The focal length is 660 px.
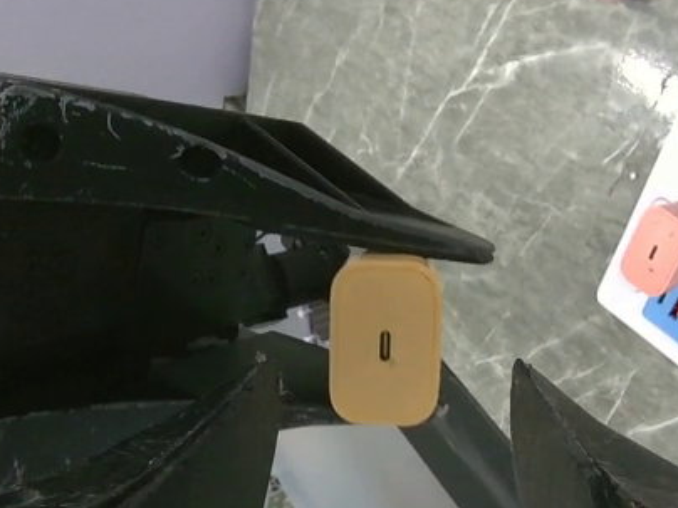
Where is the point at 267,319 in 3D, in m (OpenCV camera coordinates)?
(-0.071, 0.067, 0.678)

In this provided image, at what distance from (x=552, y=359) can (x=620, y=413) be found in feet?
0.21

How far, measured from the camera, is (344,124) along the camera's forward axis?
65.7 centimetres

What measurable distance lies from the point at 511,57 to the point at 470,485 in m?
0.37

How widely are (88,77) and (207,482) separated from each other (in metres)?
0.77

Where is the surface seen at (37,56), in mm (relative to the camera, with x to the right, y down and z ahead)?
(-317, -209, 751)

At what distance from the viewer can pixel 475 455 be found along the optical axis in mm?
571

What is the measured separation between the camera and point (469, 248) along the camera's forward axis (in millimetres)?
177

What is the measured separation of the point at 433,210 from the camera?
56.1 cm

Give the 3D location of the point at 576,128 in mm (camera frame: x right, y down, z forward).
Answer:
(152, -81, 414)

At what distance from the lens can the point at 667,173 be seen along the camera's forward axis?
33.2cm

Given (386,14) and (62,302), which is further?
(386,14)

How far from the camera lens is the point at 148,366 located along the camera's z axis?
189mm

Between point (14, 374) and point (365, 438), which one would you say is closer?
point (14, 374)

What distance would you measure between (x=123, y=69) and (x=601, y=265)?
2.001ft

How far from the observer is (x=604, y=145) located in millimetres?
398

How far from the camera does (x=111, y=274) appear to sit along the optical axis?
0.18 m

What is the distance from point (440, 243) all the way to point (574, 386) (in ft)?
1.09

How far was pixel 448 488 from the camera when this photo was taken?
2.027ft

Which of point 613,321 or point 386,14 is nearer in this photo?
point 613,321

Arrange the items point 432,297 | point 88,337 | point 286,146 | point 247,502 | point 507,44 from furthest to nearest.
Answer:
point 507,44, point 286,146, point 88,337, point 432,297, point 247,502

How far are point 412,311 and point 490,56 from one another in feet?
1.17

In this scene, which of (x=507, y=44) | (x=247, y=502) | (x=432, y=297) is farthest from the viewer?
(x=507, y=44)
